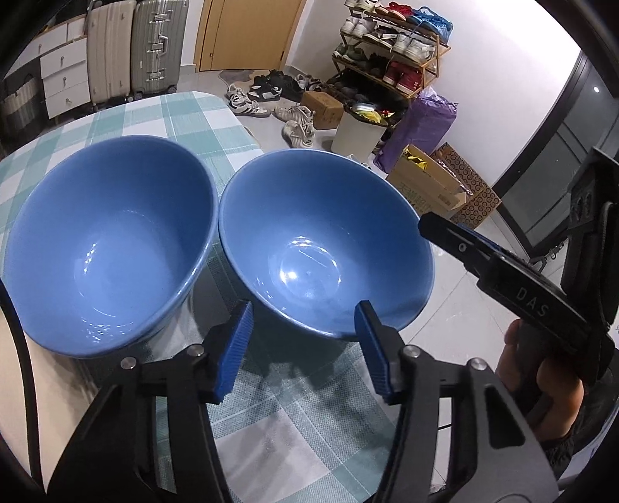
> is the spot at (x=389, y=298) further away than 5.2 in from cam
yes
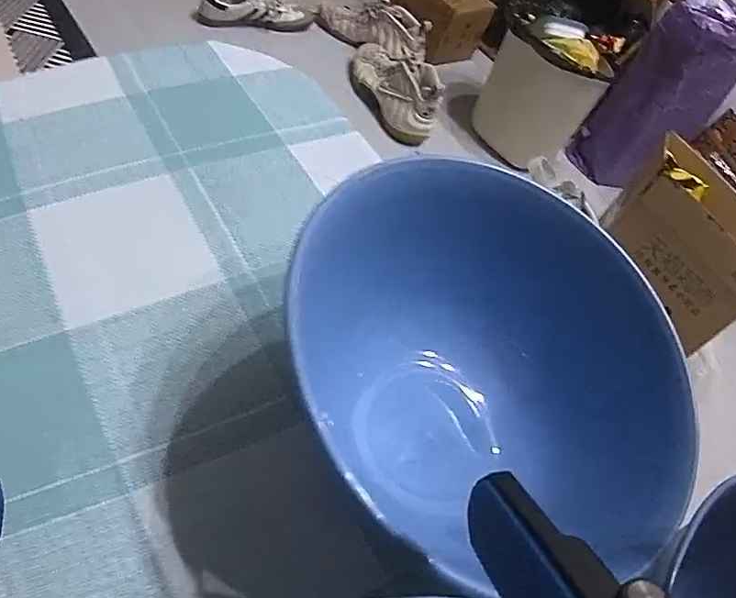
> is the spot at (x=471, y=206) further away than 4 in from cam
yes
